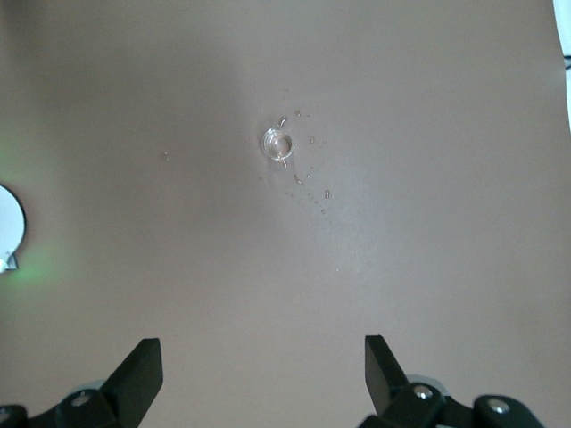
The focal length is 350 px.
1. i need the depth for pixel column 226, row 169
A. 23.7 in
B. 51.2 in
A
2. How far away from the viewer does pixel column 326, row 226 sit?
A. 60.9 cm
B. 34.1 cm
A
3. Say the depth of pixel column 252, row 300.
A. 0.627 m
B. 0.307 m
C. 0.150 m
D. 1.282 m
A
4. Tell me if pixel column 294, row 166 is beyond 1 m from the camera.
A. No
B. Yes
A
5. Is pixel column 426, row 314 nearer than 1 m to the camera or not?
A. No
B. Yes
B
